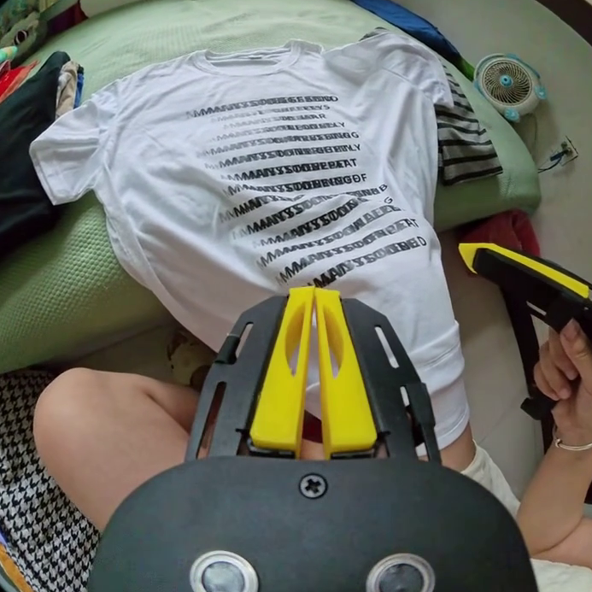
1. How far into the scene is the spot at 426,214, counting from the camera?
0.32 m
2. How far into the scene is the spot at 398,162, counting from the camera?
0.31 m
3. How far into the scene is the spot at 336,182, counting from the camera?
0.29 m
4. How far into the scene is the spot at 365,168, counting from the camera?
0.30 m
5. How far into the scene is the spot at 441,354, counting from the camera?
0.21 m
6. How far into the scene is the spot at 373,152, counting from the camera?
0.30 m
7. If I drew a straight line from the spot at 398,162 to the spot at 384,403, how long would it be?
0.36 m
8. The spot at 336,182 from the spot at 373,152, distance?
0.09 m
